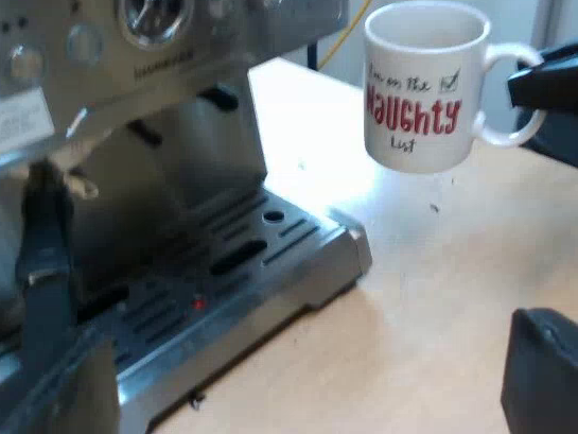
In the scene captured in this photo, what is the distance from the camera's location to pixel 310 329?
52.1 centimetres

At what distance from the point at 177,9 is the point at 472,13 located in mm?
203

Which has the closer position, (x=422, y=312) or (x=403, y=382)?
(x=403, y=382)

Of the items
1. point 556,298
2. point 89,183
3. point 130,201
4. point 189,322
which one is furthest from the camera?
point 556,298

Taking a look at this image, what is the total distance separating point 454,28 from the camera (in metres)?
0.45

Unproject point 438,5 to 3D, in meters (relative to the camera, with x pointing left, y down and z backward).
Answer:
(-0.103, -0.146, -0.448)

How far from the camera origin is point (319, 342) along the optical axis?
0.51 metres

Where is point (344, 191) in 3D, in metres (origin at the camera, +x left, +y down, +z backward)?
(-0.058, -0.027, -0.678)

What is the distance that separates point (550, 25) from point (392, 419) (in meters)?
0.98

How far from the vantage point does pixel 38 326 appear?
269 mm

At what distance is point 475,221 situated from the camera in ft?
2.06

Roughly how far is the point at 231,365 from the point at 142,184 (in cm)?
15.6

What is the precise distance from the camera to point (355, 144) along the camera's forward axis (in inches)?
29.69

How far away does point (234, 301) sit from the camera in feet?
1.54

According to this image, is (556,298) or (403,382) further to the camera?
(556,298)

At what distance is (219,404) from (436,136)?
243 millimetres

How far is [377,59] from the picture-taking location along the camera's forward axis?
41.8 centimetres

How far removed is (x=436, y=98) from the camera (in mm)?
408

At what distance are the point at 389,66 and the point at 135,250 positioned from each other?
0.25m

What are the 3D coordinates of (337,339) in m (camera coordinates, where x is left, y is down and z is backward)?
(-0.039, 0.097, -0.513)

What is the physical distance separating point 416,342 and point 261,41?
0.865 feet

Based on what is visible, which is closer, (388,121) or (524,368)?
(524,368)

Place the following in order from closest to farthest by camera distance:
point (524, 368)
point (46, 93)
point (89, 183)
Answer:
point (524, 368)
point (46, 93)
point (89, 183)
